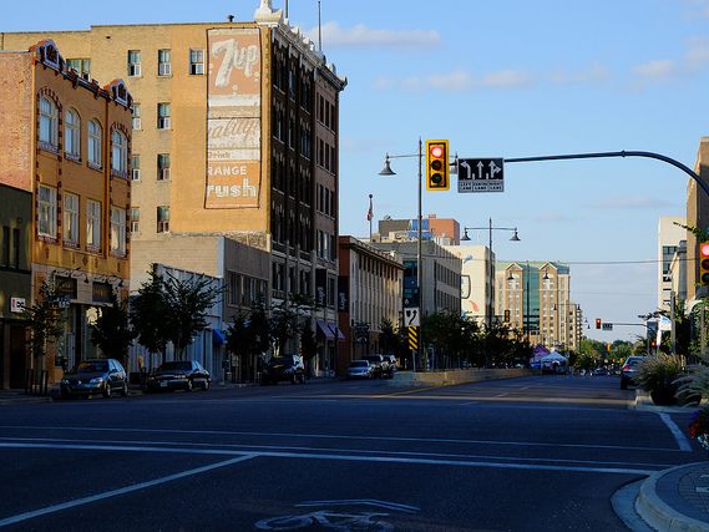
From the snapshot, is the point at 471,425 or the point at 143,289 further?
the point at 143,289

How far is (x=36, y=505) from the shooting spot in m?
13.0

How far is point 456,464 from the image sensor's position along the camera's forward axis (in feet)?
59.2

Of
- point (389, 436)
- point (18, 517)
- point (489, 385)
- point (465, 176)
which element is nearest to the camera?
point (18, 517)

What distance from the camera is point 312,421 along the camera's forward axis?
27029mm

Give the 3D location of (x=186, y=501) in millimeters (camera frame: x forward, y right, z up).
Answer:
(13355, -1684, -2358)

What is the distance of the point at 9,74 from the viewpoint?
2254 inches

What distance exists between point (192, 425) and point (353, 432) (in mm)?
3422

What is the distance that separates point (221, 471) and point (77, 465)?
6.62 ft

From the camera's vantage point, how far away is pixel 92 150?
6428cm

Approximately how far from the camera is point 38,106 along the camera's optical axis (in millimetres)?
57531

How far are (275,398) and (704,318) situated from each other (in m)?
29.0

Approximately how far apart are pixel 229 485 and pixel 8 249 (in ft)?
137

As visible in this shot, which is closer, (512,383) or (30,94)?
(30,94)

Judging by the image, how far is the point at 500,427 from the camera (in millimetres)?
26210

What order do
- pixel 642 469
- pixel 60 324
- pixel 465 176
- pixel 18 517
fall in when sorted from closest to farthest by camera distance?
1. pixel 18 517
2. pixel 642 469
3. pixel 465 176
4. pixel 60 324

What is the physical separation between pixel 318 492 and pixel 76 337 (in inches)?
1906

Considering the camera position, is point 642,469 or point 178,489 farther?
point 642,469

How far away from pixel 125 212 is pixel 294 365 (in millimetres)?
14150

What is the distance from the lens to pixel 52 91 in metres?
59.2

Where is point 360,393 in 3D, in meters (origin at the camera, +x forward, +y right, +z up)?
(49.84, 0.23, -4.75)

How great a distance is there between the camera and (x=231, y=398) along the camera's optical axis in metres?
42.9

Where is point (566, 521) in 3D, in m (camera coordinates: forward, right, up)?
(12.59, 2.00, -2.41)
